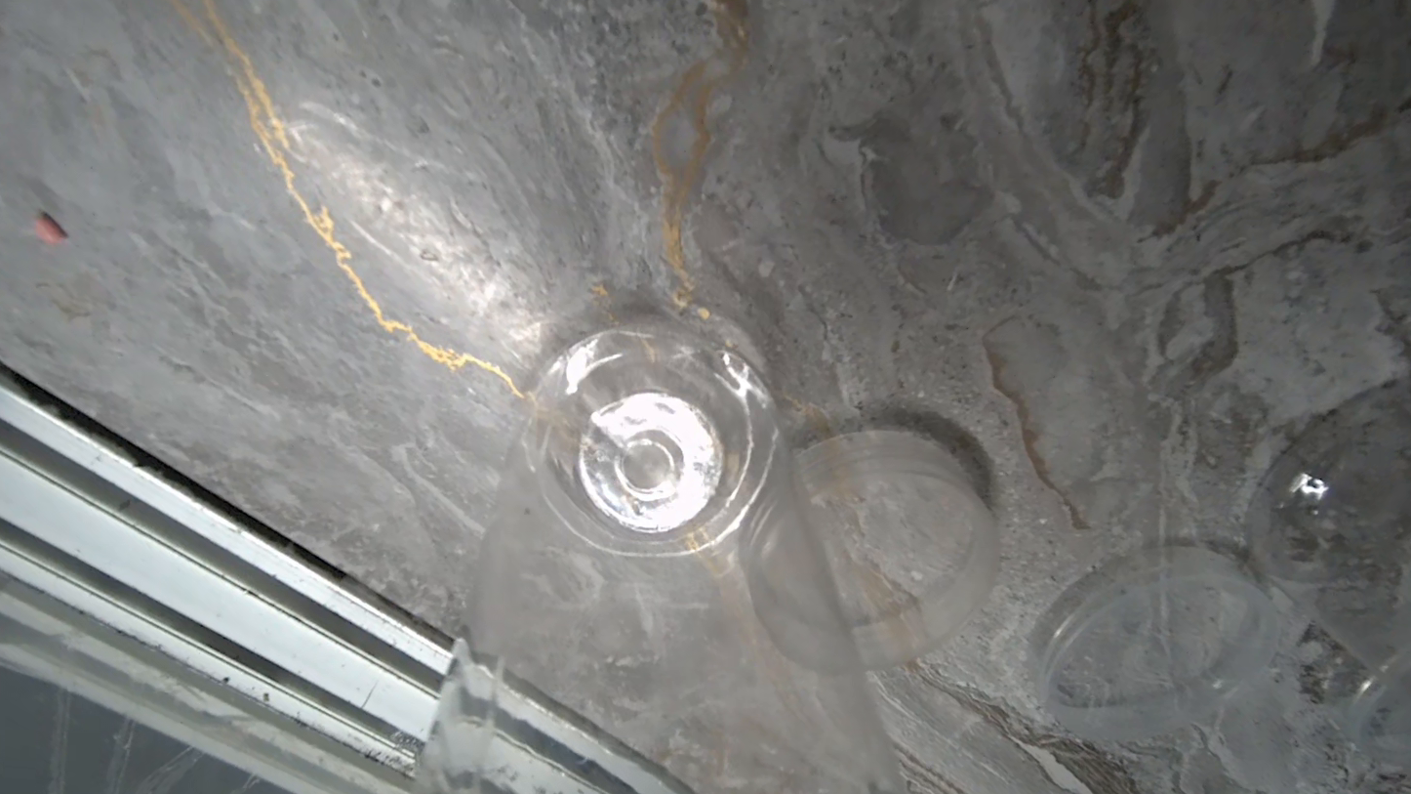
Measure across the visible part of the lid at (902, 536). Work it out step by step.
Actual span ~ 4.4 cm
Endpoints: (833, 563), (987, 504)
Span in the image = sqrt((987 - 833)**2 + (563 - 504)**2) = 165 px
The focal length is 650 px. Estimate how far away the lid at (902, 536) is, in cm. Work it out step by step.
Depth = focal length * actual span / span in the image = 650 * 4.4 / 165 = 17.3 cm
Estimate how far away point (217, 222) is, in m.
0.14
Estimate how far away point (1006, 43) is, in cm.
12.6
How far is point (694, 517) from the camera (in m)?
0.18
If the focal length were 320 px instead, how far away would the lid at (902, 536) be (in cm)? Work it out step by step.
Depth = focal length * actual span / span in the image = 320 * 4.4 / 165 = 8.5 cm
